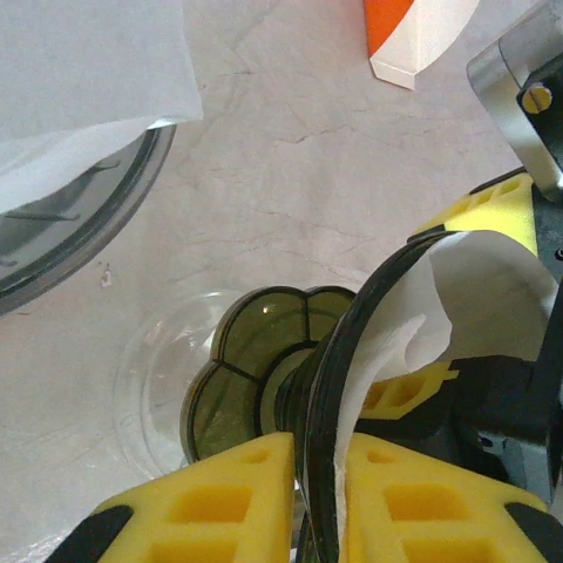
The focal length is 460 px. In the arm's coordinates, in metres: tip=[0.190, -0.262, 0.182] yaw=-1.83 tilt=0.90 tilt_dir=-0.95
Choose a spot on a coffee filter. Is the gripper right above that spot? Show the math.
Coffee filter: pixel (467, 287)
Spot straight below the gripper: (317, 457)
Offset right in the picture ≈ 0.063 m
Offset up in the picture ≈ 0.043 m
Picture right, in the arm's axes = (cos(yaw), sin(yaw)) = (cos(-1.83), sin(-1.83)) = (-0.256, -0.967)
Picture up, in the arm's axes = (-sin(yaw), cos(yaw)) = (0.967, -0.256)
Move = offset right * picture right + offset up * picture up = 0.063 * (-0.256, -0.967) + 0.043 * (0.967, -0.256) = (0.025, -0.072) m
Goal = tip + move = (0.190, -0.262) + (0.025, -0.072) = (0.215, -0.334) m
Length of the move = sqrt(0.025^2 + (-0.072)^2) = 0.076 m
Lined up (within 0.02 m)? 0.076 >= 0.02, so no
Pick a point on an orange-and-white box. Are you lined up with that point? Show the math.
Orange-and-white box: pixel (408, 40)
Spot straight below the gripper: (317, 457)
Offset right in the picture ≈ 0.191 m
Offset up in the picture ≈ 0.269 m
Picture right, in the arm's axes = (cos(yaw), sin(yaw)) = (cos(-1.83), sin(-1.83)) = (-0.256, -0.967)
Picture up, in the arm's axes = (-sin(yaw), cos(yaw)) = (0.967, -0.256)
Move = offset right * picture right + offset up * picture up = 0.191 * (-0.256, -0.967) + 0.269 * (0.967, -0.256) = (0.211, -0.254) m
Goal = tip + move = (0.190, -0.262) + (0.211, -0.254) = (0.401, -0.516) m
Length of the move = sqrt(0.211^2 + (-0.254)^2) = 0.330 m
Lined up (within 0.02 m)? 0.330 >= 0.02, so no
